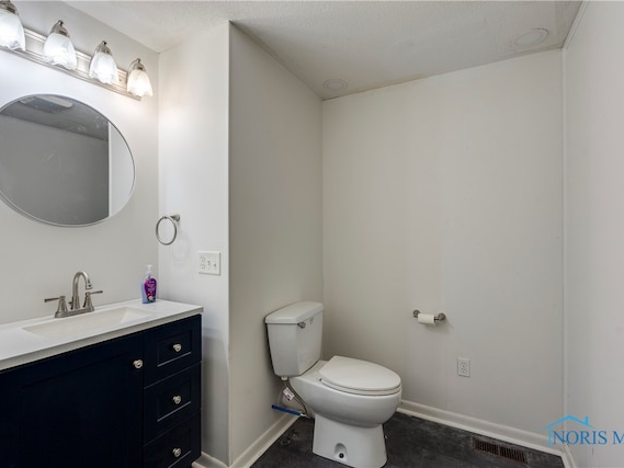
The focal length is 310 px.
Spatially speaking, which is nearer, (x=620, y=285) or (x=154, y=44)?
(x=620, y=285)

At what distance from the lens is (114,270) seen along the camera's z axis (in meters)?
1.57

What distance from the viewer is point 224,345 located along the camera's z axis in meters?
1.53

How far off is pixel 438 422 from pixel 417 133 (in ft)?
6.17

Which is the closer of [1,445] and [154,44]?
[1,445]

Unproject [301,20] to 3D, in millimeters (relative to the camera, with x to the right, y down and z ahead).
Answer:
(-54, -1056, 1517)

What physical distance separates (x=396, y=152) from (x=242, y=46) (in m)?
1.15

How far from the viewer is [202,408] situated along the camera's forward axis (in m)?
1.60

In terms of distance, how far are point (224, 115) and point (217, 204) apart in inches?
17.4

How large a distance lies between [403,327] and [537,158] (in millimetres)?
1301

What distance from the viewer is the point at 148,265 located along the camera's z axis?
5.50 feet

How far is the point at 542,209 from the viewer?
172cm

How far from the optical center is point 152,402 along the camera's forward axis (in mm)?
1274

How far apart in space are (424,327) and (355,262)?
24.9 inches

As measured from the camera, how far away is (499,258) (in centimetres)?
182

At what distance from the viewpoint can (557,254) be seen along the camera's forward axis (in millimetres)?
1684

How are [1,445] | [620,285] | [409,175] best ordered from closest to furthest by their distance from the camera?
[1,445] < [620,285] < [409,175]

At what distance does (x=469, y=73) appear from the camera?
1.91 meters

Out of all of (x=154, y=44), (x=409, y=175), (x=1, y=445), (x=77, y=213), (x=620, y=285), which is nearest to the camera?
(x=1, y=445)

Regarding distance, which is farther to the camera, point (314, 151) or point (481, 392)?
point (314, 151)

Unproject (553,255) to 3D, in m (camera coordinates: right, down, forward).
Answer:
(1.34, 0.12, 1.69)

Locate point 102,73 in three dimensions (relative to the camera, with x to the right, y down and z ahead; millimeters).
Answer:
(-978, -748, 1439)

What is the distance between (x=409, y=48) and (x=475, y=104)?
54 centimetres
